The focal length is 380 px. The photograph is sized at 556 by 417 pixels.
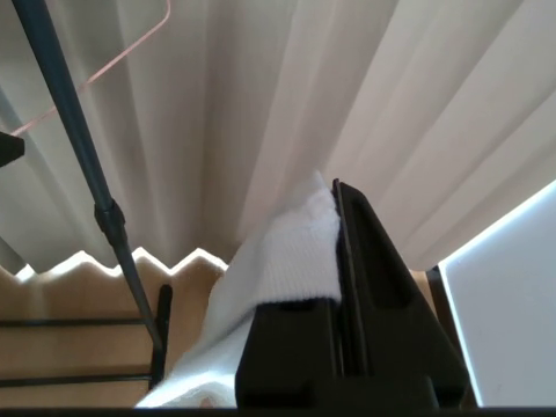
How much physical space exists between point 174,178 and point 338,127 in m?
0.415

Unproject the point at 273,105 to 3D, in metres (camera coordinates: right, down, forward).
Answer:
(-0.007, -0.199, 0.733)

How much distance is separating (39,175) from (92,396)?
0.655m

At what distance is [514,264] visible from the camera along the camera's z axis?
1.110 m

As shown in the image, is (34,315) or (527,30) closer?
(527,30)

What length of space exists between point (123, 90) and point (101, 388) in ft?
2.931

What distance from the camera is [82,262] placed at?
1305mm

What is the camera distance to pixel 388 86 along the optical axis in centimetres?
69.9

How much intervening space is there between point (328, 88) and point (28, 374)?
3.753 feet

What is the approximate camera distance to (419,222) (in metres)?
1.179

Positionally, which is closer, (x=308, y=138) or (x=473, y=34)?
(x=473, y=34)

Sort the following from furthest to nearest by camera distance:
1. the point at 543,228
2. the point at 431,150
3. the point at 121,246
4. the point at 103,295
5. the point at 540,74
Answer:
the point at 103,295, the point at 543,228, the point at 431,150, the point at 540,74, the point at 121,246

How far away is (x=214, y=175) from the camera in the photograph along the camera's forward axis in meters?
0.971

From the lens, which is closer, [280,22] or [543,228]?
[280,22]

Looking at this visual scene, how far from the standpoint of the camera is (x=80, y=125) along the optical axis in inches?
14.82

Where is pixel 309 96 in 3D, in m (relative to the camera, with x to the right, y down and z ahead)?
(0.063, -0.219, 0.734)

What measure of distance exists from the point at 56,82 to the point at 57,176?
0.578 m

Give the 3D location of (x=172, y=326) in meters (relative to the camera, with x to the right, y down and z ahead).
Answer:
(-0.346, 0.386, 1.251)

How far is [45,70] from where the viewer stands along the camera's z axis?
319mm

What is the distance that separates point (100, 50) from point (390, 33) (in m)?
0.471

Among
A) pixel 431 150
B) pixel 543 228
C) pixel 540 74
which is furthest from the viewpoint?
pixel 543 228

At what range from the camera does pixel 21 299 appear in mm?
1210

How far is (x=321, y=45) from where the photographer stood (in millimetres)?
636
